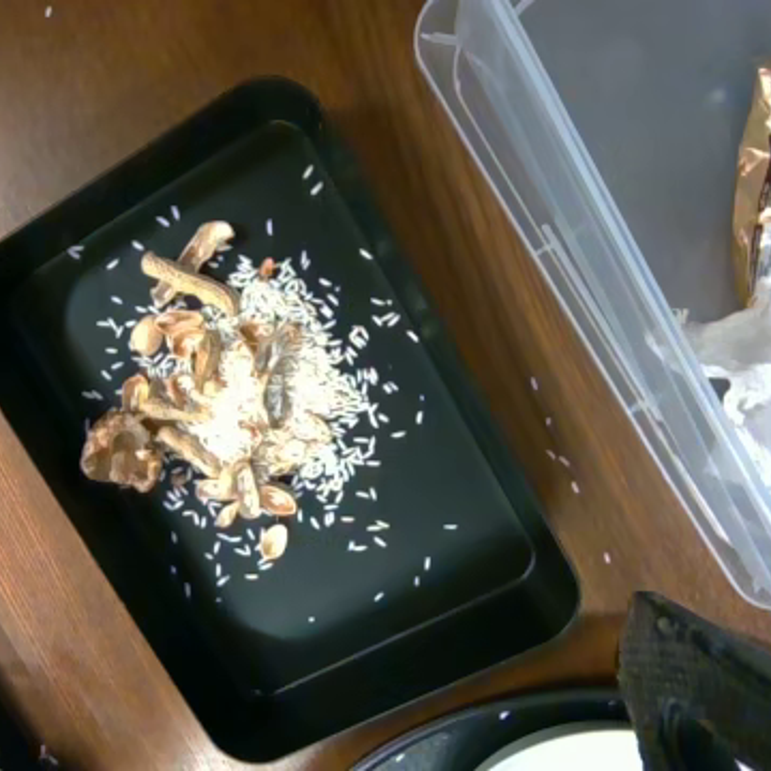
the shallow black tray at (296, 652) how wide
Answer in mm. That'd be about 194mm.
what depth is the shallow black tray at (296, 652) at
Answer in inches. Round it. 14in, roughly.
